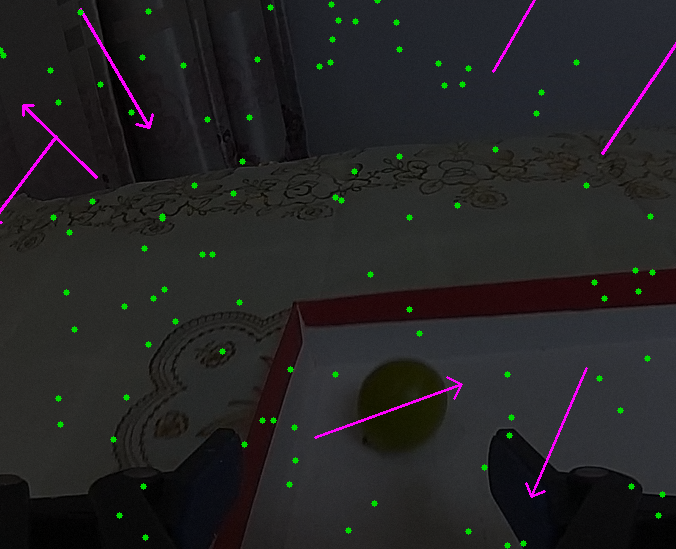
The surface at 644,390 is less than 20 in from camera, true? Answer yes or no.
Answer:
Yes
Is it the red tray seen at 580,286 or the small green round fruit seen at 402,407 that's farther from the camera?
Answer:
The red tray
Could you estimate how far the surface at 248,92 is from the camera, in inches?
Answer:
About 39.2 in
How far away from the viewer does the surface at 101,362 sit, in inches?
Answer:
About 12.6 in
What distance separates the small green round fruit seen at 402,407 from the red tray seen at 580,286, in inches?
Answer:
About 4.1 in
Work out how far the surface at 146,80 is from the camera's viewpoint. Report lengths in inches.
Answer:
About 31.0 in
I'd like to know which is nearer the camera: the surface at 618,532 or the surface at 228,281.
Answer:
The surface at 618,532
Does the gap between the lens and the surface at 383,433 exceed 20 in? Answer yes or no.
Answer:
No
